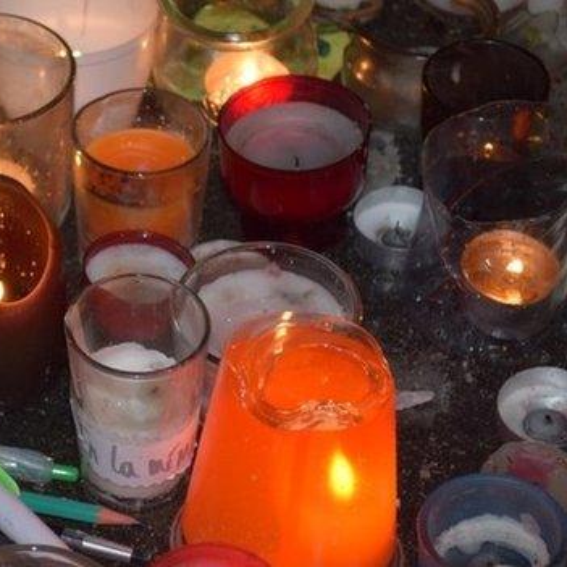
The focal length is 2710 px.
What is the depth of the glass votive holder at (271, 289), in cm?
105.9
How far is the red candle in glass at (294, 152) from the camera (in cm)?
111.3
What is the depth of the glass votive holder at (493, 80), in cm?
113.4
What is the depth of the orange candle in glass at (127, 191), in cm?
110.6
